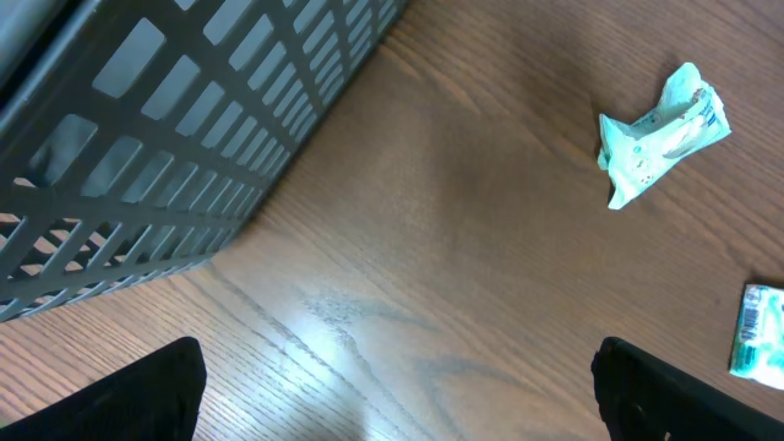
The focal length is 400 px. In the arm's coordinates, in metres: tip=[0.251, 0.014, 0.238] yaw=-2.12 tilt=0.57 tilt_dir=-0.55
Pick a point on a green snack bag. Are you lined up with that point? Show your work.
Green snack bag: at (757, 348)
Spot straight below the gripper: (394, 294)
Error right in the image: about 0.303 m
Error up in the image: about -0.042 m
Image right, in the arm's axes = (cos(yaw), sin(yaw)) = (cos(-2.12), sin(-2.12)) = (-0.522, -0.853)
Image up, in the arm's axes = (-sin(yaw), cos(yaw)) = (0.853, -0.522)
Move = error right * image right + error up * image up = 0.303 * (-0.522, -0.853) + (-0.042) * (0.853, -0.522) = (-0.194, -0.237) m
New position = tip + move = (0.251, 0.014) + (-0.194, -0.237) = (0.057, -0.223) m
Distance to move = sqrt((-0.194)^2 + (-0.237)^2) = 0.306 m
Lined up (within 0.02 m)? 0.306 >= 0.02, so no
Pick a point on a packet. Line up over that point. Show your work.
Packet: at (646, 146)
Spot straight below the gripper: (394, 294)
Error right in the image: about 0.195 m
Error up in the image: about 0.118 m
Image right, in the arm's axes = (cos(yaw), sin(yaw)) = (cos(-2.12), sin(-2.12)) = (-0.522, -0.853)
Image up, in the arm's axes = (-sin(yaw), cos(yaw)) = (0.853, -0.522)
Move = error right * image right + error up * image up = 0.195 * (-0.522, -0.853) + 0.118 * (0.853, -0.522) = (-0.001, -0.228) m
New position = tip + move = (0.251, 0.014) + (-0.001, -0.228) = (0.250, -0.214) m
Distance to move = sqrt((-0.001)^2 + (-0.228)^2) = 0.228 m
Lined up to begin with (within 0.02 m)? 0.228 >= 0.02, so no
